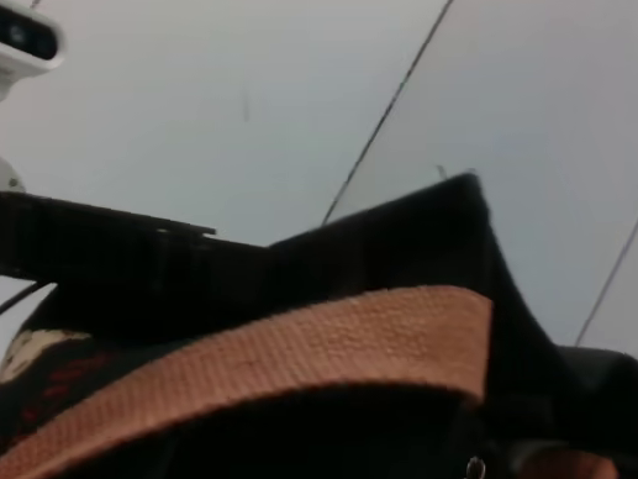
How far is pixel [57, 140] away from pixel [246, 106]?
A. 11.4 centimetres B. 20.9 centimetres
B
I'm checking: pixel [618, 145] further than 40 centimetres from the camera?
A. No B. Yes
B
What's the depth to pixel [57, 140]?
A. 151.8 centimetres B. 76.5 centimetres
B
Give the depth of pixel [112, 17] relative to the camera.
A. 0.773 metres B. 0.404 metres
A
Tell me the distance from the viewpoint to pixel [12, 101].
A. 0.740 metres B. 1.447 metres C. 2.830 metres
A
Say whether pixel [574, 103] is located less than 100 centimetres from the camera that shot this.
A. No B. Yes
B
